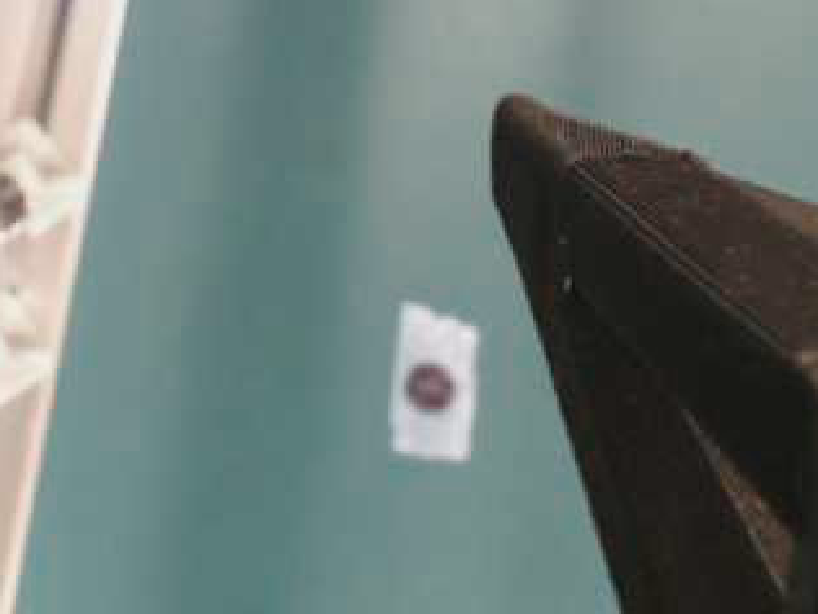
Q: Can you tell how far the small white tag at (x=436, y=374) is from the camera? In centimeters, please.
A: 34.6
Q: how long the small white tag at (x=436, y=374) in real life
In centimeters, please.
A: 3.0
Q: In this image, is the small white tag at (x=436, y=374) narrower than 4 cm?
A: Yes.
